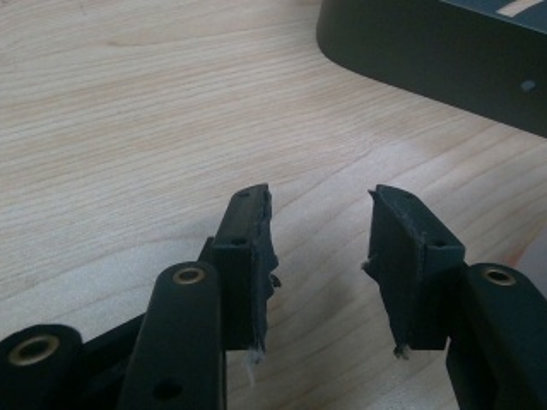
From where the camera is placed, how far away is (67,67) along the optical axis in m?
0.16

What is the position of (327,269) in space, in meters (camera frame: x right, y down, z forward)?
(0.018, 0.021, 0.120)

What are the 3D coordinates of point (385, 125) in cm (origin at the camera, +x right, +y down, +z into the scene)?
(4.6, -3.3, 15.0)

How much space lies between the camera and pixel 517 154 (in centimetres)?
14.5

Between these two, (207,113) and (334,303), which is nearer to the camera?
(334,303)

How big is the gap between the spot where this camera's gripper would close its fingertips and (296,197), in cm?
2.3

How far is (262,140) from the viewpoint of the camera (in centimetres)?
14.3

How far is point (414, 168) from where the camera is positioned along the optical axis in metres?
0.14

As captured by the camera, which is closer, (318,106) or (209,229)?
(209,229)

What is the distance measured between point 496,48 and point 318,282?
4.15 inches

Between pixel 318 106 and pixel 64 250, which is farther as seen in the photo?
pixel 318 106

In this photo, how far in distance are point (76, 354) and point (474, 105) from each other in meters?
0.16

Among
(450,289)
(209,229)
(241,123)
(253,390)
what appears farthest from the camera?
(241,123)

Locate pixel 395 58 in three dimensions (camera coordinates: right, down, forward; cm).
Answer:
(5.0, -6.0, 15.0)

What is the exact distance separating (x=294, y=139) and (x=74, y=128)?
0.08 metres

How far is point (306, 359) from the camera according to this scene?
0.11 m

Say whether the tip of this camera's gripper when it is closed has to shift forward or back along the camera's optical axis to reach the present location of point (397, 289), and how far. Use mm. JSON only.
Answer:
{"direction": "back", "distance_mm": 29}

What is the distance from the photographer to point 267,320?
0.367ft

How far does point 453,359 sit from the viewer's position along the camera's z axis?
0.235 feet

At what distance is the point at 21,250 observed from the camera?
4.70 inches

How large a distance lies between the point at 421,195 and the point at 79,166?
124 millimetres

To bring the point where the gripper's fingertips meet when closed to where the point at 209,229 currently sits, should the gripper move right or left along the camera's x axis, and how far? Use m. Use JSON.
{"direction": "left", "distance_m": 0.036}

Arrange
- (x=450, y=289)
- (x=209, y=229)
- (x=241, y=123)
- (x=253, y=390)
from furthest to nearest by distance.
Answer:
1. (x=241, y=123)
2. (x=209, y=229)
3. (x=253, y=390)
4. (x=450, y=289)

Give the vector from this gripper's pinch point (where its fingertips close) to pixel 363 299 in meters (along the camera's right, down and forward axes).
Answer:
(0.014, 0.023, 0.003)

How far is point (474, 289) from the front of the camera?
0.07 meters

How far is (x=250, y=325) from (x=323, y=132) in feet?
0.30

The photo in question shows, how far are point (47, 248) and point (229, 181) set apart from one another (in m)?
0.06
